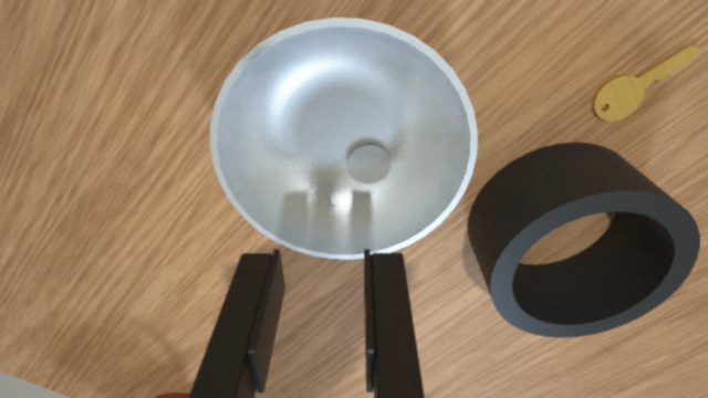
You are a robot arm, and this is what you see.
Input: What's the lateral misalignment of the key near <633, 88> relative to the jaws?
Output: Right by 14.2 cm.
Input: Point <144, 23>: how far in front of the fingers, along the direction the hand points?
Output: 10.6 cm.
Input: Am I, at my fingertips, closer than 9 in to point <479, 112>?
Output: Yes.
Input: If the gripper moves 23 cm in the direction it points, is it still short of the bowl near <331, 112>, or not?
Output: No.
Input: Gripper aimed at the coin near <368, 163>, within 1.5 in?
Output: Yes.
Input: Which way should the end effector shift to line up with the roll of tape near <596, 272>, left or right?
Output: Right.
